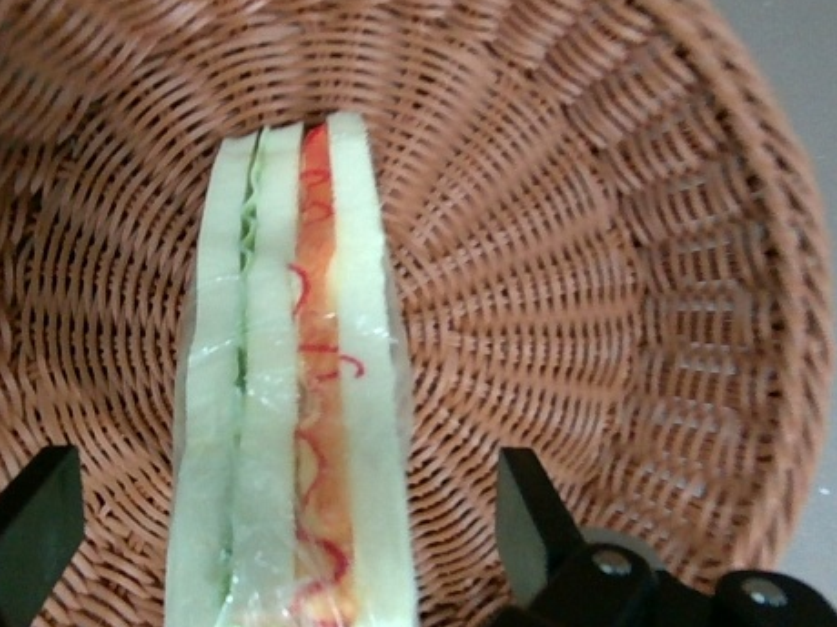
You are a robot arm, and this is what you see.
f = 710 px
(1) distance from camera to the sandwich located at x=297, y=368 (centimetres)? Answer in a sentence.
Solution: The distance between the lens and the sandwich located at x=297, y=368 is 16.4cm.
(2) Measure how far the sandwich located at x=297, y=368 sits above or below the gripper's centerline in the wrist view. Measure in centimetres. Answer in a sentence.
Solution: Aligning the fingers with the sandwich located at x=297, y=368, as seen in the wrist camera, takes a vertical move of 2.0cm up.
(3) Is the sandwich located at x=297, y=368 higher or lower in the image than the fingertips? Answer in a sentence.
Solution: The sandwich located at x=297, y=368 is higher in the image.
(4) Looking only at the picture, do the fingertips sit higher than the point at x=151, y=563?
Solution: Yes.
